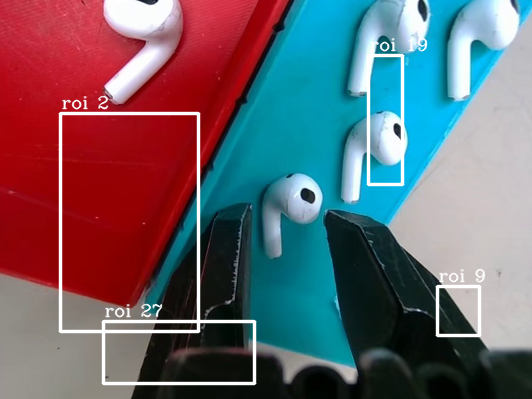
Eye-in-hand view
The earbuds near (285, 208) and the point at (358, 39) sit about 0.05 metres from each other.
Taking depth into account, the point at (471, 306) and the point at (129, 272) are 0.15 metres apart.
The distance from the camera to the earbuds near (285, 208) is 0.10 metres.
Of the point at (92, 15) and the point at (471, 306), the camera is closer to the point at (92, 15).
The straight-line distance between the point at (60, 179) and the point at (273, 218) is 0.06 metres.
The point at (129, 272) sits 0.09 metres from the camera.
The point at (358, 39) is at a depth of 0.10 metres.
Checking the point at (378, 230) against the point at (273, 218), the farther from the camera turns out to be the point at (273, 218).
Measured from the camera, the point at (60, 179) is 0.09 metres away.
